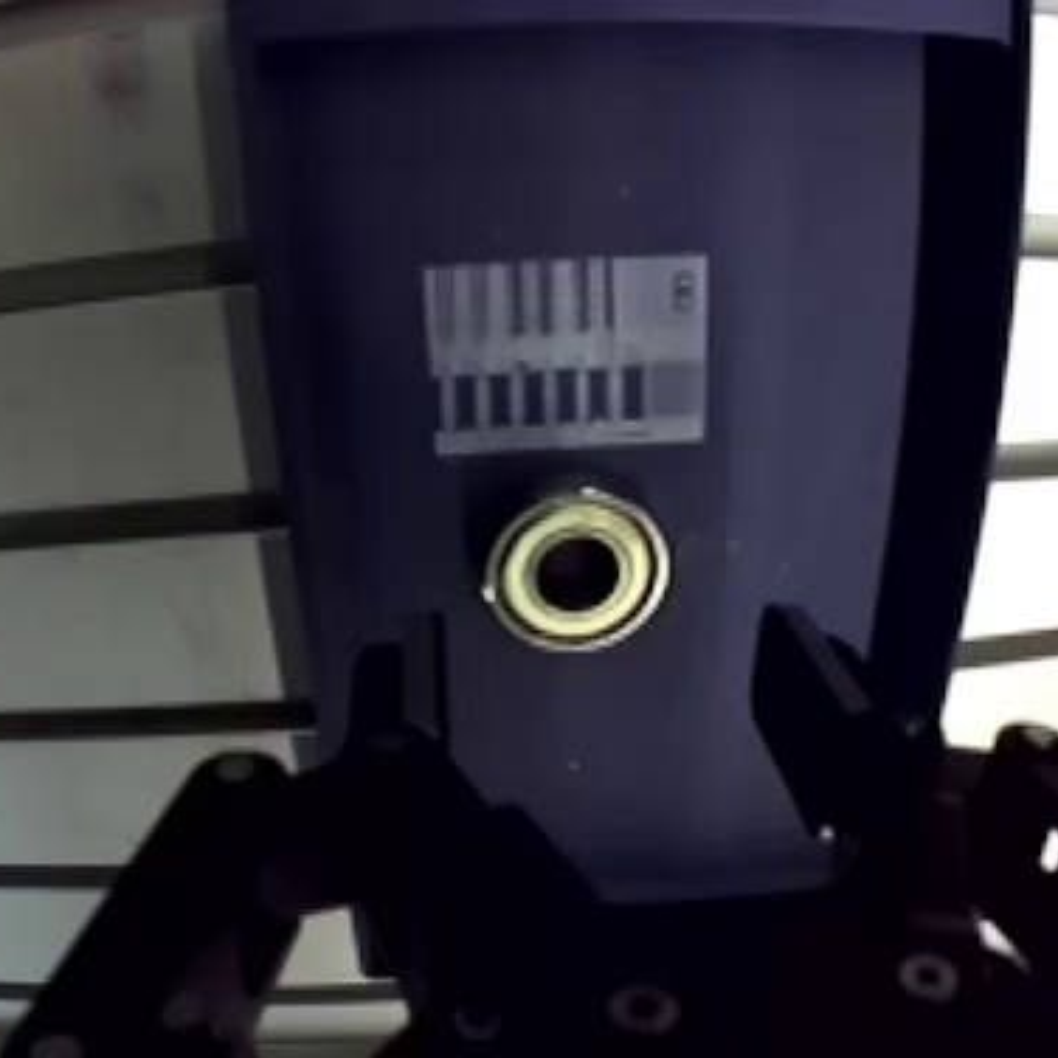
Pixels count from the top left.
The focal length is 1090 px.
The barcode label at (572, 353) lies at a distance from the dark tray at (353, 339) of about 1.5 inches.
The image puts the dark tray at (353, 339) at a depth of 7.3 inches.
The barcode label at (572, 353) appears at a camera distance of 7.4 inches.
The physical length of the barcode label at (572, 353) comes to roughly 2.0 inches.
The bearing at (575, 569) sits 8.0 inches from the camera.
